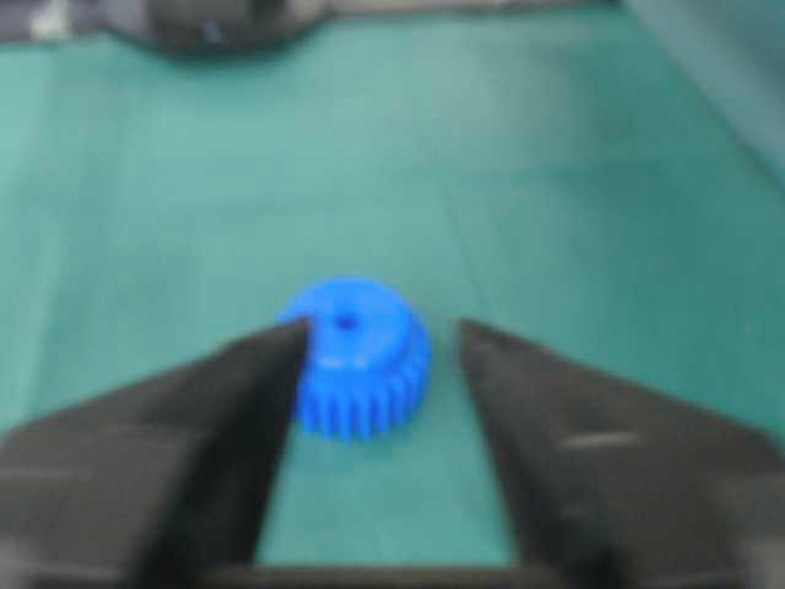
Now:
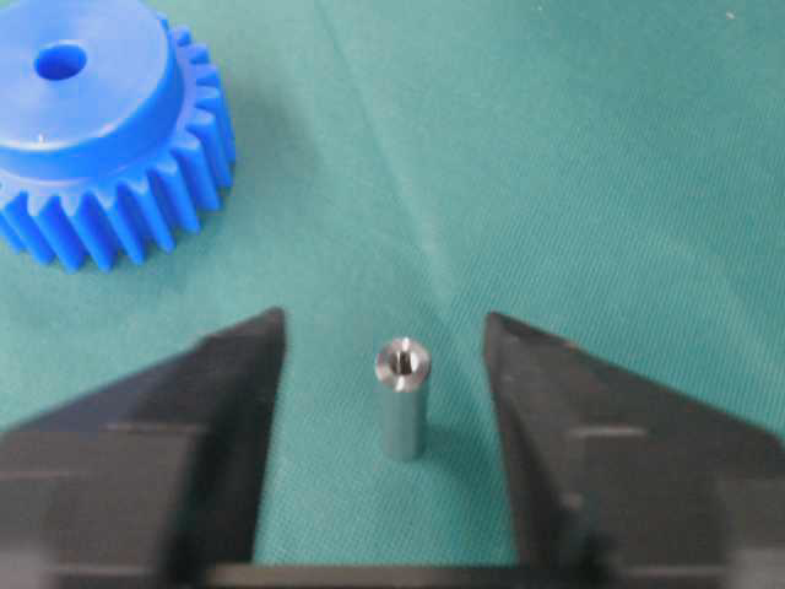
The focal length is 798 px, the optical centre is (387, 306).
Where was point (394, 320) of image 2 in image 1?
hidden
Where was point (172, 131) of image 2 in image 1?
[399, 364]
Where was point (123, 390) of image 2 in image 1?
on the gripper
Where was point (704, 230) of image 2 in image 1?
hidden
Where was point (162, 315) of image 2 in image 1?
[376, 472]
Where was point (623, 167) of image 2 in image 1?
hidden
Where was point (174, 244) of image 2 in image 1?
[385, 430]
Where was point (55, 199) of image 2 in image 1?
[330, 394]
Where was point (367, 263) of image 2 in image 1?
hidden
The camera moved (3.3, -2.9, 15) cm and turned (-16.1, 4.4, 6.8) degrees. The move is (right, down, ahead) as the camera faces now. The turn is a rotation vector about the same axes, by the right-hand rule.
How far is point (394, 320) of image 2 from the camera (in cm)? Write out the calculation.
Same point in image 1: hidden, so can't triangulate
Depth by eye ≈ 22.2 cm
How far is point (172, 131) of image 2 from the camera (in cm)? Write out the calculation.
Same point in image 1: (399, 364)
Lens distortion: small
Corrected for the turn = (399, 364) rotated by (16.1, -4.4, -6.8) degrees = (330, 139)
Shift in x = 330 - 172 = 158 px
Pixels from centre = 330 - 387 = -57 px
Depth = (focal length · move right - pixels from centre · move ahead) / shift = (798 · 3.3 - (-57) · 15) / 158 = (2633.4 - (-855)) / 158 = 3488.4 / 158 = 22.1 cm
